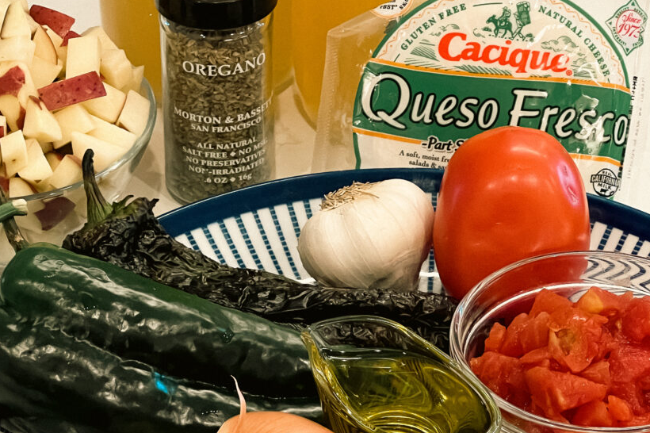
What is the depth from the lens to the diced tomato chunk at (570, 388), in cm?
70.5
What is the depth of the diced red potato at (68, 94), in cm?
80.7
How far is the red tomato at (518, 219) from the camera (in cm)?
75.5
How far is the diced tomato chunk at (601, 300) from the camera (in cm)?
72.7
